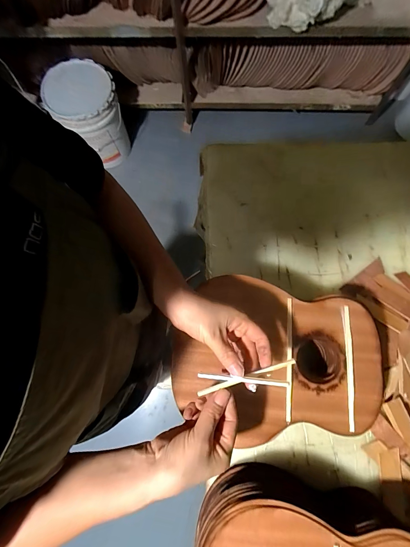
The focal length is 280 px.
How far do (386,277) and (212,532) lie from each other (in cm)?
51.4

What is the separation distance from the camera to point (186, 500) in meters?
1.248

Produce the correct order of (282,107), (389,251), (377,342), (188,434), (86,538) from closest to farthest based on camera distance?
(188,434) < (377,342) < (389,251) < (86,538) < (282,107)

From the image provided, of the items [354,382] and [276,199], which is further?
[276,199]

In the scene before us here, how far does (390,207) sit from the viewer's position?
23.28 inches

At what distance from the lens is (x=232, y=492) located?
39.9 centimetres

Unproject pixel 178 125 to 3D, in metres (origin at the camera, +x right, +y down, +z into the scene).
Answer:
(-0.154, -0.867, 1.640)

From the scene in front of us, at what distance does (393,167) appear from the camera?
0.603 m

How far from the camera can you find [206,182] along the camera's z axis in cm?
63.0

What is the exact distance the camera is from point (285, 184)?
610mm

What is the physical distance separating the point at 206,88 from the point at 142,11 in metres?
0.409

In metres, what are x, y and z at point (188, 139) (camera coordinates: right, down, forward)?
(-0.100, -0.788, 1.645)

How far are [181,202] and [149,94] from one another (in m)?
0.604

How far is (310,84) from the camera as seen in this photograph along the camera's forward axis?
4.608 feet

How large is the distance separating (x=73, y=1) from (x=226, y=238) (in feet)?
4.559

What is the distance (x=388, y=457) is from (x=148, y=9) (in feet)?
5.477

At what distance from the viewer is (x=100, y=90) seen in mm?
1228

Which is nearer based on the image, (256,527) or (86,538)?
(256,527)

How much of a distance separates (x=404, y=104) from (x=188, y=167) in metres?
1.189

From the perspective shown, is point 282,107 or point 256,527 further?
point 282,107

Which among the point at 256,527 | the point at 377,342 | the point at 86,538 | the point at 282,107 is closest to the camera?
the point at 256,527

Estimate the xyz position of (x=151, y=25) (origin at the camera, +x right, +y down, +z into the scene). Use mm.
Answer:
(-228, -1055, 1198)

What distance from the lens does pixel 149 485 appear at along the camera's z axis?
0.281 metres
